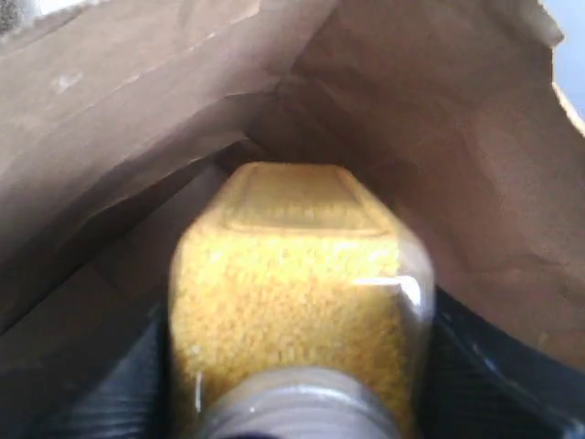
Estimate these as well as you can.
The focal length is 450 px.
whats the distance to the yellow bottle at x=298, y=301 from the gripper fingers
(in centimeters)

About 4.1cm.

